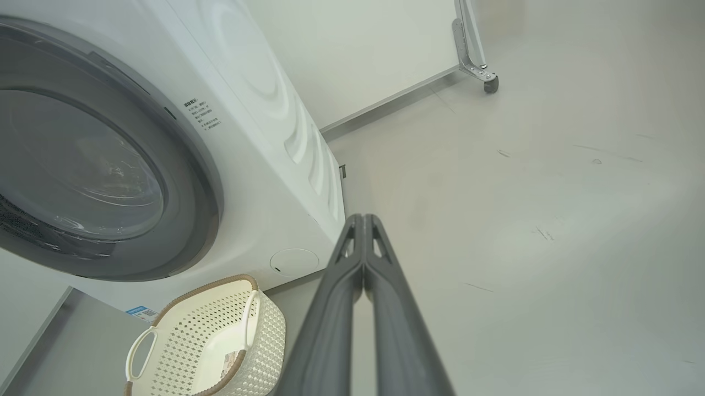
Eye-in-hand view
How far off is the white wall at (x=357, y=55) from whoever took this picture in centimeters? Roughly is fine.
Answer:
95 centimetres
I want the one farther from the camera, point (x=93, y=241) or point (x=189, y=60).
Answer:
point (x=93, y=241)
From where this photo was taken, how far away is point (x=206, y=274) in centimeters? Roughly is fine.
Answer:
61 centimetres
